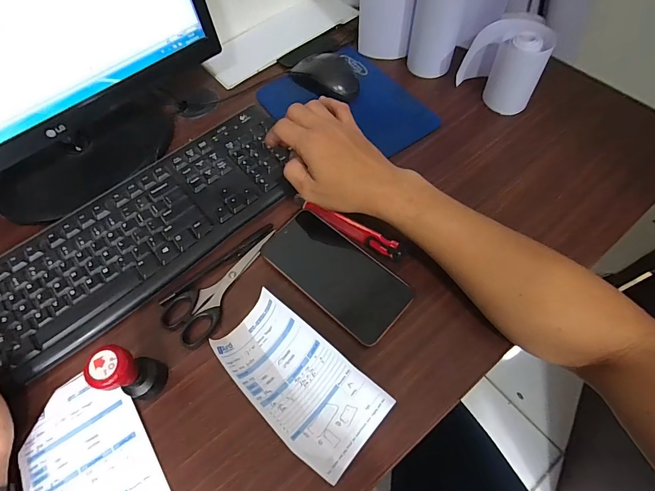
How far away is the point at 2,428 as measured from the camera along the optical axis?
0.300m

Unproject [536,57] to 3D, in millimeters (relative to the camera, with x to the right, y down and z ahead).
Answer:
(245, -221, 436)

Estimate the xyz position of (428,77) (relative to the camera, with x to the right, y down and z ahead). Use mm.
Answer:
(147, -245, 540)

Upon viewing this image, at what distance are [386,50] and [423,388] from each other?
48.0cm

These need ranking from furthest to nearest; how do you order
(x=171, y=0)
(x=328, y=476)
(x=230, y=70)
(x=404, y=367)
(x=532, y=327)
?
(x=230, y=70)
(x=171, y=0)
(x=404, y=367)
(x=532, y=327)
(x=328, y=476)

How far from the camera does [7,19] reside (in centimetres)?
32.5

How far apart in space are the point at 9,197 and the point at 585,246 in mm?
676

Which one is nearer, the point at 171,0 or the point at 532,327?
the point at 532,327

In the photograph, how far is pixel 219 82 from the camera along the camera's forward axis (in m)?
0.551

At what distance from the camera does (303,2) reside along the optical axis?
0.631 m

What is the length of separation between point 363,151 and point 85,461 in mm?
384

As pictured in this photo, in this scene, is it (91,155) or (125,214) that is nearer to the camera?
(125,214)

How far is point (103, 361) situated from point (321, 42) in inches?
21.17

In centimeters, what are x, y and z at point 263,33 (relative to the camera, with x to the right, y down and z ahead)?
(-10.5, -34.4, 59.5)

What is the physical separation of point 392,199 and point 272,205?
0.495ft

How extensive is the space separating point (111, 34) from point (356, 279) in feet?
1.992

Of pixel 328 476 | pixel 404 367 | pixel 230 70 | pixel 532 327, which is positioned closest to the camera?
pixel 328 476

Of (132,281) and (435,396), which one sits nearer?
(435,396)

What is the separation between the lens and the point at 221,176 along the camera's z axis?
0.446 meters

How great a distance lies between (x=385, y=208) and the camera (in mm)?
351

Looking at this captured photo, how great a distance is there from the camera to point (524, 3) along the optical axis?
68.6 cm

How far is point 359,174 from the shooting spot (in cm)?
35.3

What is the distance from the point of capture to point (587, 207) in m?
0.413
